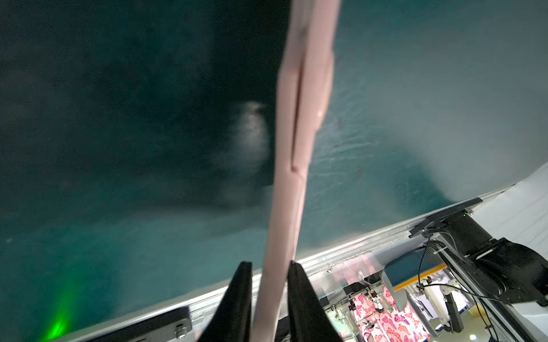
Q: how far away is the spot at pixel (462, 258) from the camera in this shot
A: 0.364 meters
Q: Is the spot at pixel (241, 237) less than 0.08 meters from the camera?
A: Nope
